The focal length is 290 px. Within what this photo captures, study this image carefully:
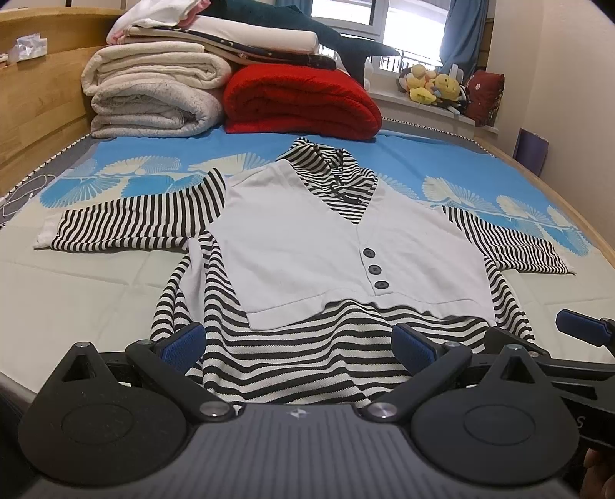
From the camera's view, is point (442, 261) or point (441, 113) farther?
point (441, 113)

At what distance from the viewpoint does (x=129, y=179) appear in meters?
0.607

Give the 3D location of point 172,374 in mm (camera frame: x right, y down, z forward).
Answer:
(-37, 34, 72)

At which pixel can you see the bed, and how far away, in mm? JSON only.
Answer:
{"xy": [96, 292], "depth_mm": 339}

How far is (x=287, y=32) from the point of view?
82.0 centimetres

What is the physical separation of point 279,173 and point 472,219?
1.531 ft

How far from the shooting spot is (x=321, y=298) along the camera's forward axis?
1.202ft

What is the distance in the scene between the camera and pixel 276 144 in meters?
0.863

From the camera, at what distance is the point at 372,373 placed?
0.268m

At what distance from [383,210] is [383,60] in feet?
6.988

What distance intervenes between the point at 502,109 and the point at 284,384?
195.3cm

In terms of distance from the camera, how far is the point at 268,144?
856 millimetres

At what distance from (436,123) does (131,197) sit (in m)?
1.607

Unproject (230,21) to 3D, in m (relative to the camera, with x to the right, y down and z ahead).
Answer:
(-0.269, -0.907, 0.803)

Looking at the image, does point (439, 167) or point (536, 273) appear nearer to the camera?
point (536, 273)

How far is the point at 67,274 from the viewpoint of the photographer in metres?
0.353

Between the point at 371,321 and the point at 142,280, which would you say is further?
the point at 142,280

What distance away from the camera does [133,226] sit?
0.450m
